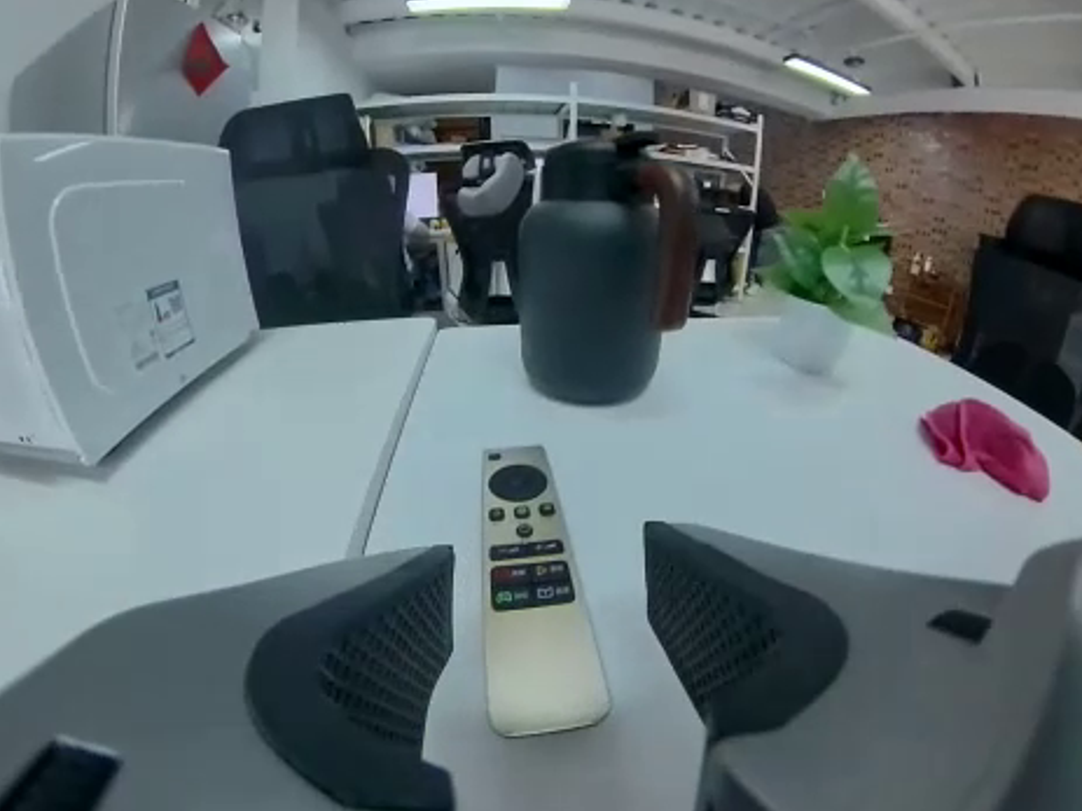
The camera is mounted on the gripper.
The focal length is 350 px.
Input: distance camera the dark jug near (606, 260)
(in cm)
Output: around 25.3 centimeters
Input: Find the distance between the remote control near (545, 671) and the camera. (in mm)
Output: around 103 millimeters
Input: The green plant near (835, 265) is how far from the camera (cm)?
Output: around 24.9 centimeters
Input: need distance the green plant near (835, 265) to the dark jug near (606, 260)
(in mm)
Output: around 205 millimeters
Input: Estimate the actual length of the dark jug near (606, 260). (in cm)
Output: around 21.1 centimeters
